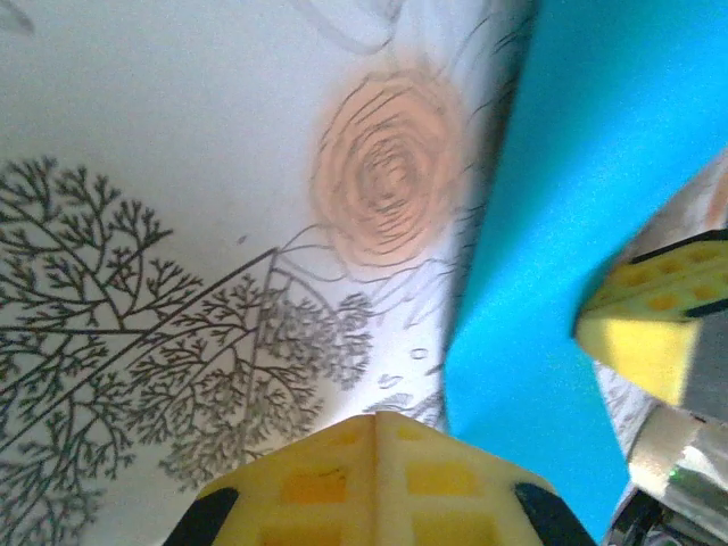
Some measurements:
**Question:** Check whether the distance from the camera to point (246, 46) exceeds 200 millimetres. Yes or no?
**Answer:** No.

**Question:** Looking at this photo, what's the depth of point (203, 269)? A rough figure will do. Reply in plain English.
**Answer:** From the viewpoint of this photo, point (203, 269) is 69 millimetres away.

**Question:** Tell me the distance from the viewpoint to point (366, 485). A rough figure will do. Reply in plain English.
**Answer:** The picture puts point (366, 485) at a depth of 64 millimetres.

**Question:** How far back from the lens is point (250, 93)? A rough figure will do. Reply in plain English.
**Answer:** Point (250, 93) has a depth from the camera of 65 millimetres.

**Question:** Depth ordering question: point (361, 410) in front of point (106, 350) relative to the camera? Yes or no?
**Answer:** No.

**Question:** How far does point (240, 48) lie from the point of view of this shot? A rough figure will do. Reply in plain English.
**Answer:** The z-distance from the camera to point (240, 48) is 62 millimetres.

